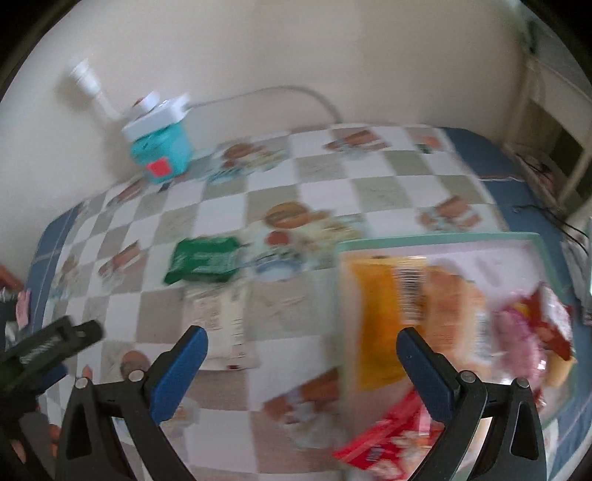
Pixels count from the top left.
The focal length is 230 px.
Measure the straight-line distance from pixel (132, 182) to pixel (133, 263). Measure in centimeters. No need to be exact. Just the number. 22
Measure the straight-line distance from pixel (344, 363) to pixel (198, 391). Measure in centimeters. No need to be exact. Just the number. 13
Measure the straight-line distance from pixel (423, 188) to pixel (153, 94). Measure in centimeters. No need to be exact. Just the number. 42
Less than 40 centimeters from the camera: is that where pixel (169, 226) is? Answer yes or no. yes
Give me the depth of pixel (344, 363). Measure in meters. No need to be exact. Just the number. 0.16
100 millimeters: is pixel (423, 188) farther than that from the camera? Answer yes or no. yes
